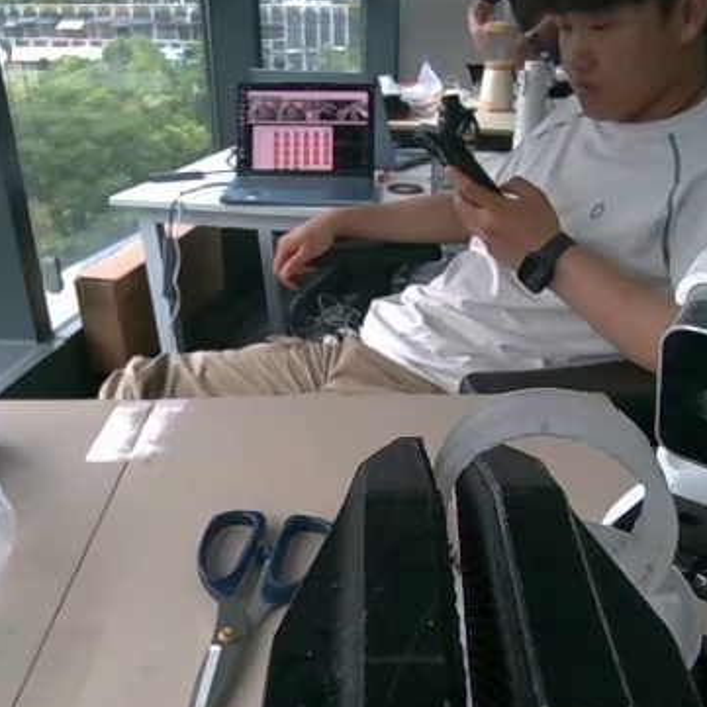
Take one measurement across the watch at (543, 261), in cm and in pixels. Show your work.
Real size ≈ 6.9 cm
Endpoints: (526, 287), (562, 234)
Size in pixels = sqrt((562 - 526)^2 + (287 - 234)^2) = 64 px
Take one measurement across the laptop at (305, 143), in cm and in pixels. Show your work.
Real size ≈ 25.1 cm
Endpoints: (237, 143), (373, 143)
Size in pixels = 373 - 237 = 136 px
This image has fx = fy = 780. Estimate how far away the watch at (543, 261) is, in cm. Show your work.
Depth = focal length * real size / size in pixels = 780 * 6.9 / 64 = 84.1 cm
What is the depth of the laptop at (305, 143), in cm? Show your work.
Depth = focal length * real size / size in pixels = 780 * 25.1 / 136 = 144.0 cm
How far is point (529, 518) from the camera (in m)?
0.076
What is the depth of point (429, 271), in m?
1.146
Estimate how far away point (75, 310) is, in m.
1.531
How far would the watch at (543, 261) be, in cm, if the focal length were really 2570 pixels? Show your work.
Depth = focal length * real size / size in pixels = 2570 * 6.9 / 64 = 277.1 cm
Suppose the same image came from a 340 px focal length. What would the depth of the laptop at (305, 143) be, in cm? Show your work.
Depth = focal length * real size / size in pixels = 340 * 25.1 / 136 = 62.8 cm
